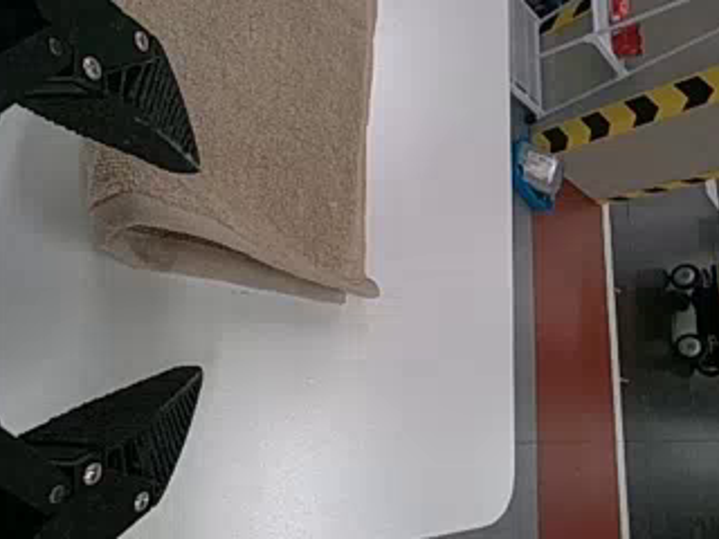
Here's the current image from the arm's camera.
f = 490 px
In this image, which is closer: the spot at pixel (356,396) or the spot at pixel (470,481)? the spot at pixel (356,396)
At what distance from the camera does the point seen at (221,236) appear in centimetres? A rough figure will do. 24cm
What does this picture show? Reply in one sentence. A black two-fingered gripper is open beside a folded brown towel on a white table, with a floor and some equipment visible to the right.
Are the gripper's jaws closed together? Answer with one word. No
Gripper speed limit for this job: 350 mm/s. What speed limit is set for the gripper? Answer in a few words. 350 mm/s
